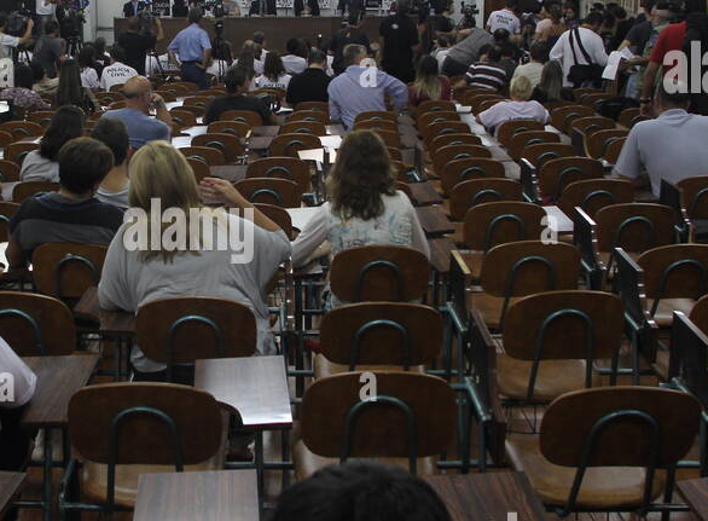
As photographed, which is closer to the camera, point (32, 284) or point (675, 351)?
point (675, 351)

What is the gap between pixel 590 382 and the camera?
463 cm

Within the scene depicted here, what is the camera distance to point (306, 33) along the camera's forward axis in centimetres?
2405

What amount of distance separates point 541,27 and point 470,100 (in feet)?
9.71

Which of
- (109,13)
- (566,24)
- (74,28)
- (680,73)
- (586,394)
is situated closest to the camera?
(586,394)

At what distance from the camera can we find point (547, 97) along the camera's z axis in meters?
11.5

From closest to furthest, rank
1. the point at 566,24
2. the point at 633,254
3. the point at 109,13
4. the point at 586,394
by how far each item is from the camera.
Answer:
the point at 586,394 → the point at 633,254 → the point at 566,24 → the point at 109,13

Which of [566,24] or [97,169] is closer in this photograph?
[97,169]

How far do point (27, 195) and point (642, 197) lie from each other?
135 inches

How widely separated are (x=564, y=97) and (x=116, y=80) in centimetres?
484

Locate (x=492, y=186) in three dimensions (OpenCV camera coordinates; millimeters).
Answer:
(740, -400, 6738)

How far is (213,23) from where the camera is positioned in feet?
66.1

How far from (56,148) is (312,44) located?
16.9 metres

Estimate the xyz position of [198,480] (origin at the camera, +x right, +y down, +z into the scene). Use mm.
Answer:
(-378, 537, 2908)

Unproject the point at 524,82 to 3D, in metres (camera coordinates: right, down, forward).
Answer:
(1.37, -1.45, 10.18)

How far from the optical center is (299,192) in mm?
6864

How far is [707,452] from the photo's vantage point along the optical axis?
12.8 feet

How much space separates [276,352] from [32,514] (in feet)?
3.79

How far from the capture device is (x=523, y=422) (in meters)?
5.40

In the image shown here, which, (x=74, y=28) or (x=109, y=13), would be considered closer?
(x=74, y=28)

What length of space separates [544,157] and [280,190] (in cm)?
185

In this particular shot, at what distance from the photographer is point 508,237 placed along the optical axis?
626 centimetres

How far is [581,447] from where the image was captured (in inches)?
135
